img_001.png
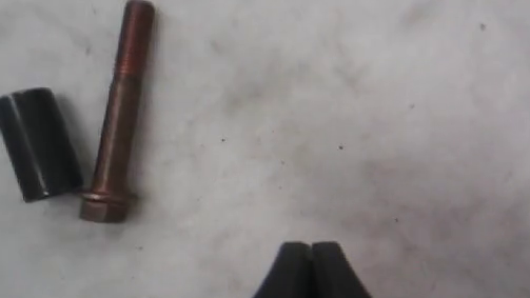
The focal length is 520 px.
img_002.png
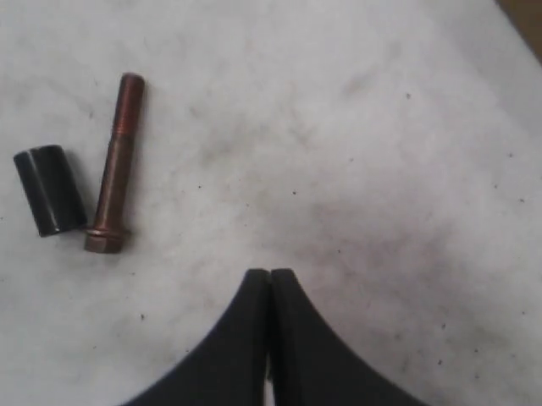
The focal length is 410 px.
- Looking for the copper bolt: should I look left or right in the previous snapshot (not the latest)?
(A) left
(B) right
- (A)
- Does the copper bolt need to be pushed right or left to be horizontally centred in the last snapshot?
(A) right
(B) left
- (A)
